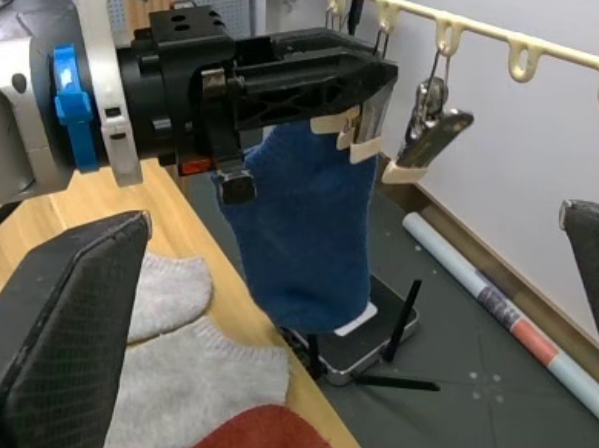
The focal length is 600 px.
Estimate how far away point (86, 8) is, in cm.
20.4
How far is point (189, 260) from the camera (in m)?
0.448
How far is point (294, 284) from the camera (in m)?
0.365
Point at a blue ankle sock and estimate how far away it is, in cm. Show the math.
Pixel: (301, 233)
Endpoints: (230, 223), (366, 230)
Size in the image = √((366 - 230)² + (230 - 223)²) = 136 px
Physical size ≈ 7.9 cm
Depth = focal length × physical size / size in the image = 600 × 7.9 / 136 = 34.9 cm
